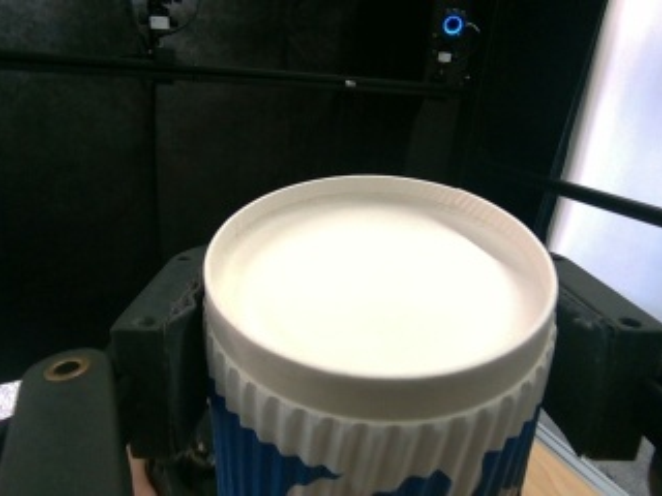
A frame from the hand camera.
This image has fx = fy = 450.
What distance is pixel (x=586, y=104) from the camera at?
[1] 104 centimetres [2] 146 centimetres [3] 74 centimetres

2

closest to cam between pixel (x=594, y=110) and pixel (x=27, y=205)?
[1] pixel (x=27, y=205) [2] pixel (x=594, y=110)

1

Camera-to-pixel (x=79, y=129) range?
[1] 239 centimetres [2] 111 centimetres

2

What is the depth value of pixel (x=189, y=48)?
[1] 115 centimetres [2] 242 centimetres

1

